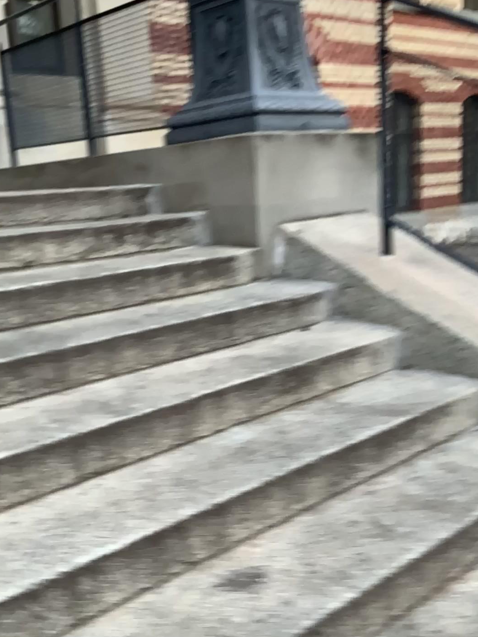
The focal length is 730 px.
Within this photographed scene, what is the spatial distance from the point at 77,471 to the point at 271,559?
519 millimetres

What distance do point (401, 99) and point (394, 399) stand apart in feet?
4.10

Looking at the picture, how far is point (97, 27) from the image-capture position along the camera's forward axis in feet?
14.3

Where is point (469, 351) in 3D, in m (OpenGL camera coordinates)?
(0.79, -0.11, -2.51)

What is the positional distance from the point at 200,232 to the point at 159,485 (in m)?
1.57

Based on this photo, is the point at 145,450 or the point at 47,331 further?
the point at 47,331

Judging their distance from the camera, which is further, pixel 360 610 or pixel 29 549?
pixel 360 610

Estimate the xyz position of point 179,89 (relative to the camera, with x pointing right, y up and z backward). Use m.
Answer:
(-0.31, 1.20, -3.85)

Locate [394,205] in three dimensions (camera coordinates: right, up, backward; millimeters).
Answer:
(625, 455, -2964)

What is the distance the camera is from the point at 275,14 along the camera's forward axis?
3298 mm

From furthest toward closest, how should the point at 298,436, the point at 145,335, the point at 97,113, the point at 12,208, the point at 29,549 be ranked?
the point at 97,113
the point at 12,208
the point at 145,335
the point at 298,436
the point at 29,549

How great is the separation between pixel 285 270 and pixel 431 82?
0.90m

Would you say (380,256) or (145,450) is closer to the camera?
(145,450)

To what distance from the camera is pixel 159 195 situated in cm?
333

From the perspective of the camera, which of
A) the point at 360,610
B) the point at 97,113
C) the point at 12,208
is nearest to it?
the point at 360,610

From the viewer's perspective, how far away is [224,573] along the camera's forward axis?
162 cm

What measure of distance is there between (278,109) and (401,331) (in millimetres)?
1207

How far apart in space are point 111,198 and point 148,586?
6.52 feet

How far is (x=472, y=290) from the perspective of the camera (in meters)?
2.83

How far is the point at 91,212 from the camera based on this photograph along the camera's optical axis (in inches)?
119

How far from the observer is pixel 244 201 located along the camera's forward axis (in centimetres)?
303

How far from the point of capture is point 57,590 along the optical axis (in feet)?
4.73

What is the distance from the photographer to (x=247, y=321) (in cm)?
262
